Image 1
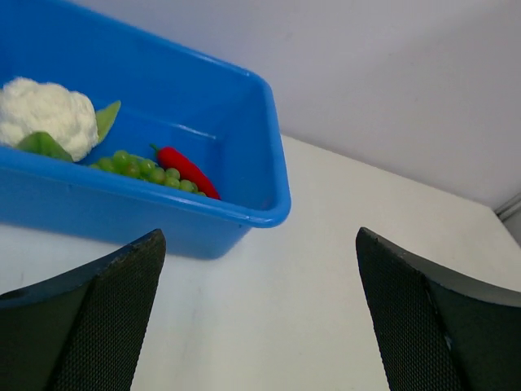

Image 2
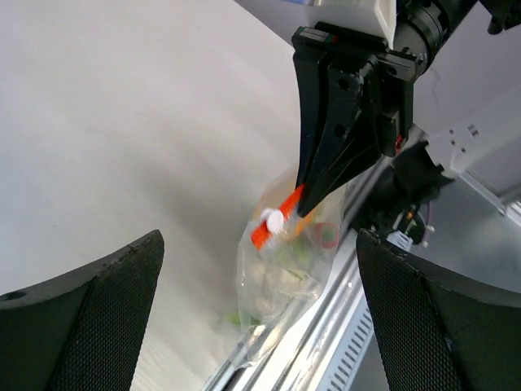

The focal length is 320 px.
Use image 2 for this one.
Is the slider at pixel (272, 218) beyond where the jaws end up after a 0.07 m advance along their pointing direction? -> nope
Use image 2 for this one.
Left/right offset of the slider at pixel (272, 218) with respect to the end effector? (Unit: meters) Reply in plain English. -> The lateral offset of the slider at pixel (272, 218) from the gripper fingertips is 0.008 m to the right.
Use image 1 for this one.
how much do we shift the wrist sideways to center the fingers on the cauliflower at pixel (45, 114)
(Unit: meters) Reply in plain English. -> The arm's lateral step to align the jaws with the cauliflower at pixel (45, 114) is 0.226 m to the left.
